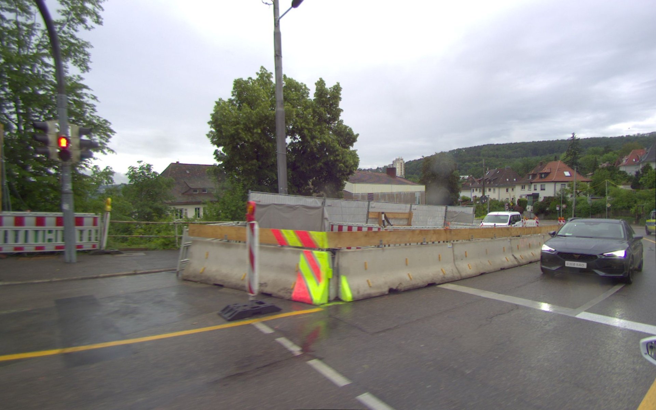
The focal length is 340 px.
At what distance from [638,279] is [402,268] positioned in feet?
22.2

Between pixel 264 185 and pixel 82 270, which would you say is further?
pixel 264 185

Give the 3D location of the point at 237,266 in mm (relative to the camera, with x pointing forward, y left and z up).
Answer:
(6521, 1801, -1095)

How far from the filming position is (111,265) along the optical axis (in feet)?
27.8

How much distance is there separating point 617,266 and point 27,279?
12768 mm

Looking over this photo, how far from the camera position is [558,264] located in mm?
8449

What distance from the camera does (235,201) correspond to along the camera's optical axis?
12691 mm

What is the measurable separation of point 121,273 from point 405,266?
633 centimetres

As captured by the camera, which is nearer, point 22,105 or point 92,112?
point 22,105

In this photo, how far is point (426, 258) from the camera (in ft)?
23.9

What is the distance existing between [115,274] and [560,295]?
10573 millimetres

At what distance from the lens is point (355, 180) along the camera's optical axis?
102 ft

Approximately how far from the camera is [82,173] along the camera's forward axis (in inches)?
474

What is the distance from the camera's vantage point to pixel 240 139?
12.7 m

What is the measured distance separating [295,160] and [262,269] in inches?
385

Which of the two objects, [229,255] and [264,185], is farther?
[264,185]

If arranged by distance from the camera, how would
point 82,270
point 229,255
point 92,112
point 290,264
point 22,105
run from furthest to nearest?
1. point 92,112
2. point 22,105
3. point 82,270
4. point 229,255
5. point 290,264

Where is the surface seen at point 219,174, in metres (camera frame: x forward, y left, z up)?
(14.71, 4.86, 1.41)

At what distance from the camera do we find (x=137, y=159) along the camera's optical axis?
33.1 meters

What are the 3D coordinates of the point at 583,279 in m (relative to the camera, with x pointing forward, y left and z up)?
(8.19, -6.16, -1.68)

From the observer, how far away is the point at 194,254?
716 cm

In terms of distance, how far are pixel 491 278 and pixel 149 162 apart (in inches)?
1352

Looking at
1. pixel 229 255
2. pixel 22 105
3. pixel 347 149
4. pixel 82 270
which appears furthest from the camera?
pixel 347 149
